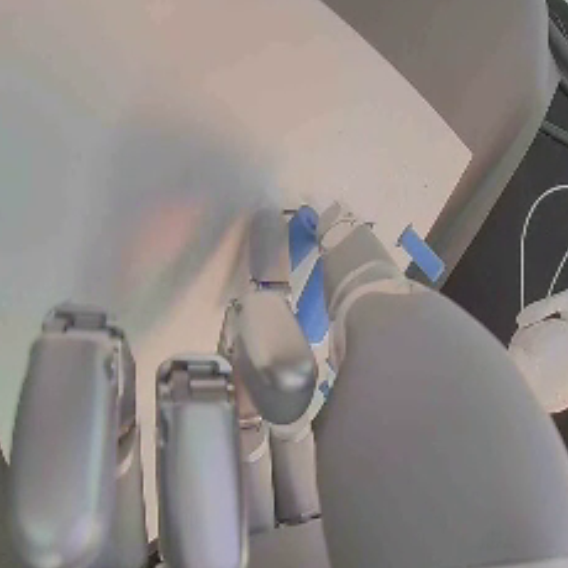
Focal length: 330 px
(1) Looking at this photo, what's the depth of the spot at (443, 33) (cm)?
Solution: about 15.4 centimetres
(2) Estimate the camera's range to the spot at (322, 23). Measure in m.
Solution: about 0.106 metres
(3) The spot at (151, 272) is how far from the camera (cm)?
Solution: about 11.9 centimetres
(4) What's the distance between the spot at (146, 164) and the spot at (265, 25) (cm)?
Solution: about 4.9 centimetres
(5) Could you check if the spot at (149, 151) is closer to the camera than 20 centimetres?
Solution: yes
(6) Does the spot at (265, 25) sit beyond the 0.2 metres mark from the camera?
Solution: no
